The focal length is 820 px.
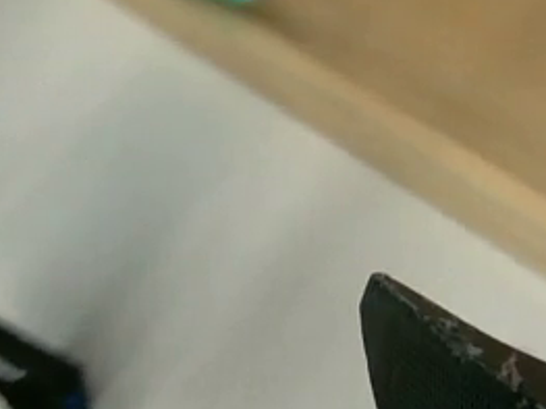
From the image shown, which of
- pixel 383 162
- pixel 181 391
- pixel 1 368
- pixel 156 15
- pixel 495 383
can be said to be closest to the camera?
pixel 495 383

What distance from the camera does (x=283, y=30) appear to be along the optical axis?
0.548 meters

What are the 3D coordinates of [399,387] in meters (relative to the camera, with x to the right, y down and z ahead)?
(0.020, 0.029, 0.134)

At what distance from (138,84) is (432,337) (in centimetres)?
44.4

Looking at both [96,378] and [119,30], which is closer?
[96,378]

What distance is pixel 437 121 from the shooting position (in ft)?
1.700

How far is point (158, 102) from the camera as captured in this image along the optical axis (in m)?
0.532

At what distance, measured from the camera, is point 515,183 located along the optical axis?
1.478ft

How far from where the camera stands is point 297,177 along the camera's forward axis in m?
0.509

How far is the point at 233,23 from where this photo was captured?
0.495 meters

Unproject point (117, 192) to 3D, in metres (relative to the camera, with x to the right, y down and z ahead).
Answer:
(-0.099, -0.008, 0.507)

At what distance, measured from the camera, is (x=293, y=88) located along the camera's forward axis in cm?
49.7

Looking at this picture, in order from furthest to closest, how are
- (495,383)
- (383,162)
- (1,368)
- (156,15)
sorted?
(156,15)
(383,162)
(1,368)
(495,383)

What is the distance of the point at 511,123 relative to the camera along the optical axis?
0.517 metres

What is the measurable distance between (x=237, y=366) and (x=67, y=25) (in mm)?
268

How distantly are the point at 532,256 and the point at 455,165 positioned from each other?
6.9cm

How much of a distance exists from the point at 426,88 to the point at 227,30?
13.1 cm

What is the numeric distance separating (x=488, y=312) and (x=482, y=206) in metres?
0.059

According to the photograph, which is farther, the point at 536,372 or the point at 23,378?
the point at 23,378

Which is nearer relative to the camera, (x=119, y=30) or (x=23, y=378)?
(x=23, y=378)

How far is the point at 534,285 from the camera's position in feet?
1.577

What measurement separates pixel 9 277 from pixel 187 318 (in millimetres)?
114

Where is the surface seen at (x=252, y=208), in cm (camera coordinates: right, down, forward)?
(-1.4, 0.2, 50.1)
